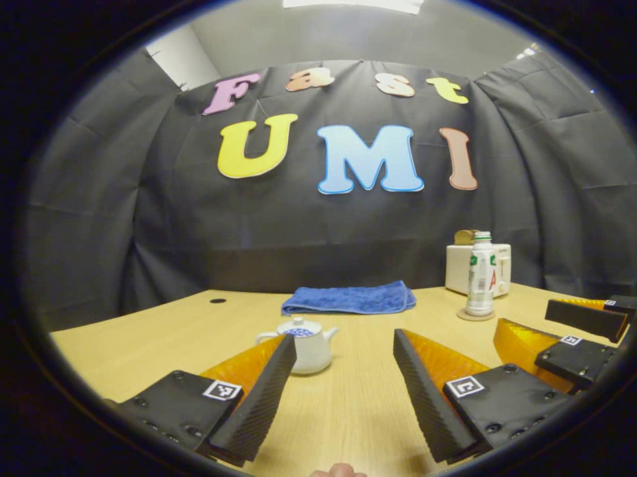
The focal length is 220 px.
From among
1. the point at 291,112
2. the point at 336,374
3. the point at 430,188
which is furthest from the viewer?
the point at 291,112

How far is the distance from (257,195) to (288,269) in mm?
325

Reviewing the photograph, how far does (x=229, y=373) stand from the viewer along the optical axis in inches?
3.16

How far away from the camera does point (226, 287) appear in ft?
2.486

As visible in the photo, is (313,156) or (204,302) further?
(313,156)

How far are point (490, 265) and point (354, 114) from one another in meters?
0.812

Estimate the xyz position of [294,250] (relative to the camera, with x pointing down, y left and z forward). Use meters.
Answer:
(0.047, 0.081, 0.722)

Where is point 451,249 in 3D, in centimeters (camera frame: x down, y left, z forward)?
(3.9, -44.0, 60.5)

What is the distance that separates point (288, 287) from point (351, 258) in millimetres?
251

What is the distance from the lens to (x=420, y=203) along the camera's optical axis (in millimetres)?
695

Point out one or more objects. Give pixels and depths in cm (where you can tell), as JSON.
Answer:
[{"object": "small white teapot", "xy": [305, 348], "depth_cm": 24.7}, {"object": "white water bottle", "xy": [479, 275]}, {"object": "folded blue towel", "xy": [350, 299], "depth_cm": 53.7}, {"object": "wooden table", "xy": [351, 411]}, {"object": "round coaster", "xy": [468, 317], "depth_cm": 35.2}]

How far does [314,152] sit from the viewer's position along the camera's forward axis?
74.5 centimetres

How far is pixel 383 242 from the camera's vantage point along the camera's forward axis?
700mm

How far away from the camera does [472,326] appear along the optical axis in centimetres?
30.8

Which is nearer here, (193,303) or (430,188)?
(193,303)

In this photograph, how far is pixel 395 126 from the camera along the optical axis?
72.3cm

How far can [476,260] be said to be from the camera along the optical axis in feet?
1.188

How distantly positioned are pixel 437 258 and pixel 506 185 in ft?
1.759
